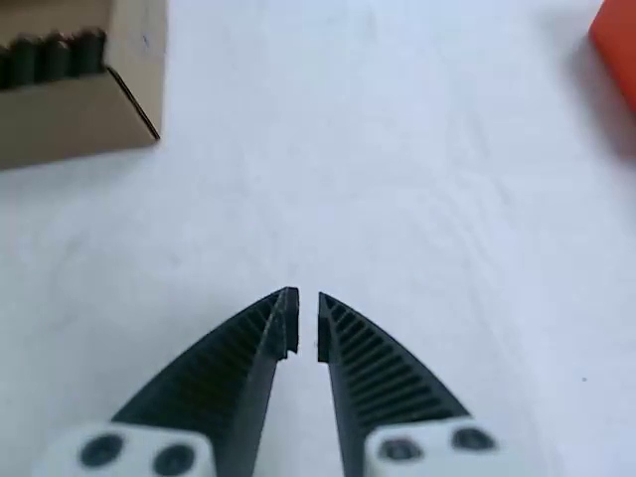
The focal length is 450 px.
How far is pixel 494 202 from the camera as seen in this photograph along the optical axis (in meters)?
0.20

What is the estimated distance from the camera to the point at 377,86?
0.24 m

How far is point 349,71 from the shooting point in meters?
0.25

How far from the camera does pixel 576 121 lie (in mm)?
221

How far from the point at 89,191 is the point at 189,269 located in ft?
0.24

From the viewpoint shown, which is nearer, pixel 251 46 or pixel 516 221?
pixel 516 221

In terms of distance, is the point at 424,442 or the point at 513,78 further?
the point at 513,78

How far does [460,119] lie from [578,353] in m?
0.12

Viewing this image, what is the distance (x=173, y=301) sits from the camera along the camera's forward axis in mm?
196

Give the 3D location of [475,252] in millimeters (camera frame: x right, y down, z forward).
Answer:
(64, 6, 194)

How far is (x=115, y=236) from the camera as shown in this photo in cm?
21.4

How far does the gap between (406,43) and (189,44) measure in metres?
0.13

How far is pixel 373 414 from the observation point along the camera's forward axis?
87 mm

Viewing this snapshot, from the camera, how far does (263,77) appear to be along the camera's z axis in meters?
0.25

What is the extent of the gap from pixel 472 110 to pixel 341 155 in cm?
7.1

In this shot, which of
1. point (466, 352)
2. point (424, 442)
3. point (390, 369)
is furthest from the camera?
point (466, 352)

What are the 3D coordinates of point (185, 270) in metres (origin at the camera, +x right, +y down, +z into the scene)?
(-0.064, 0.014, 0.202)

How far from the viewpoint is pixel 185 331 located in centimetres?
18.9

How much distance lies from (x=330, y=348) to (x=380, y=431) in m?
0.04

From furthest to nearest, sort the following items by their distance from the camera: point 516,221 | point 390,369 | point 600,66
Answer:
1. point 600,66
2. point 516,221
3. point 390,369

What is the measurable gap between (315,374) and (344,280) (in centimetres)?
4.1

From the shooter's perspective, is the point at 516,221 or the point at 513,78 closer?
the point at 516,221

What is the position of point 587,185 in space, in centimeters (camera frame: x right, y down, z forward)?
(11.8, -2.4, 20.4)
